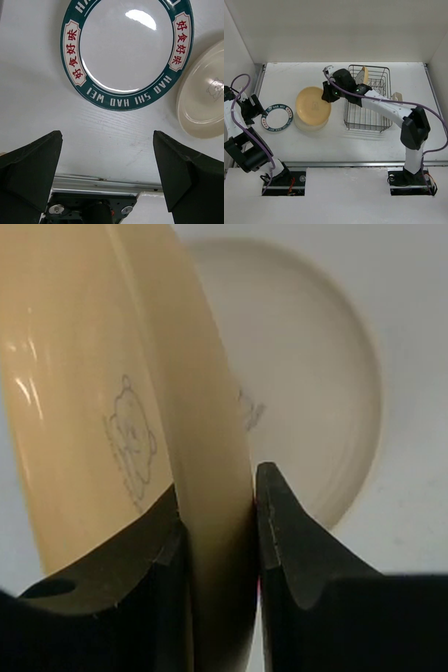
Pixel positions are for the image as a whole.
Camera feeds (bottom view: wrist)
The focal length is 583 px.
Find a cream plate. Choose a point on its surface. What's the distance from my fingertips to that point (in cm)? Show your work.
Where the fingertips would meet: pixel (233, 475), depth ≈ 14.9 cm
Cream plate: pixel (317, 389), depth ≈ 32.9 cm
Ahead = object depth - fingertip depth = 32.9 - 14.9 = 18.0 cm
Right of the fingertips ≈ 4.1 cm
Down from the fingertips ≈ -2.5 cm
Total distance = sqrt(ahead^2 + right^2 + down^2) = sqrt(18.0^2 + 4.1^2 + (-2.5)^2) = 18.6 cm
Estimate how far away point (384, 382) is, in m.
0.321
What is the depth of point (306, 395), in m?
0.330
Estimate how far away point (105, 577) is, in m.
0.078
